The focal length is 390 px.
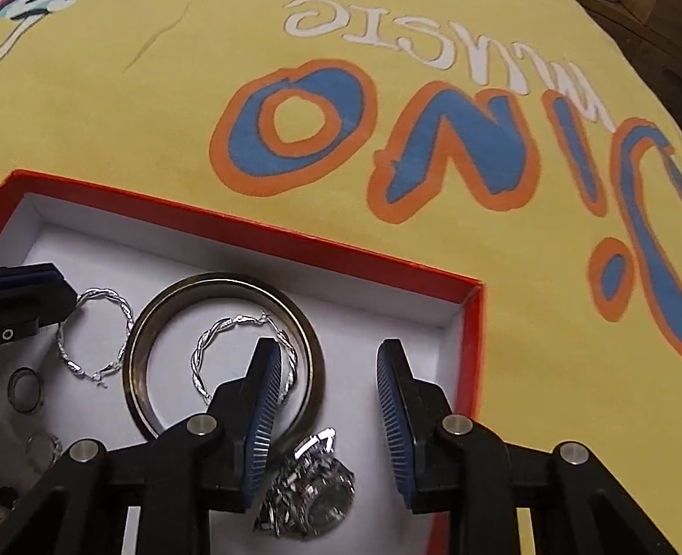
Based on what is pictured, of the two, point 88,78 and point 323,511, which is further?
point 88,78

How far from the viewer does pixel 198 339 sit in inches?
5.54

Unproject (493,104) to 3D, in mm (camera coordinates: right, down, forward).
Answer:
(100, -110, 224)

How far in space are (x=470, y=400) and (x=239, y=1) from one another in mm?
348

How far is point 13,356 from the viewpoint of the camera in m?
0.124

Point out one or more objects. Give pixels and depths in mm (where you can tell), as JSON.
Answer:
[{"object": "dark tortoiseshell bangle", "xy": [224, 290]}, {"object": "silver metal-link watch", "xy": [314, 492], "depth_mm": 116}]

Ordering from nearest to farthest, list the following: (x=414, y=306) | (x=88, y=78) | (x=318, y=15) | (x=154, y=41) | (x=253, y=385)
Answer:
(x=253, y=385)
(x=414, y=306)
(x=88, y=78)
(x=154, y=41)
(x=318, y=15)

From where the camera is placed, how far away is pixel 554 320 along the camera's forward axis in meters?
0.155

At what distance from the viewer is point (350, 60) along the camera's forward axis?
0.231m

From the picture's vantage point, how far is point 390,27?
0.271 m

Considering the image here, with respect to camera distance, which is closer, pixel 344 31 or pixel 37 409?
pixel 37 409

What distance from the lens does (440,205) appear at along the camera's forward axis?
0.180m

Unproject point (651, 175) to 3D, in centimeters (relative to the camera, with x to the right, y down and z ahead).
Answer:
(23.6, -7.2, 22.2)

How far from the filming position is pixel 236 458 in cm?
6.9

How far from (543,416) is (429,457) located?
88 mm

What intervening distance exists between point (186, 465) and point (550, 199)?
20.0 cm

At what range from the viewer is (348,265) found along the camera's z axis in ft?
0.433

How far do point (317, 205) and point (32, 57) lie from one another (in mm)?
302
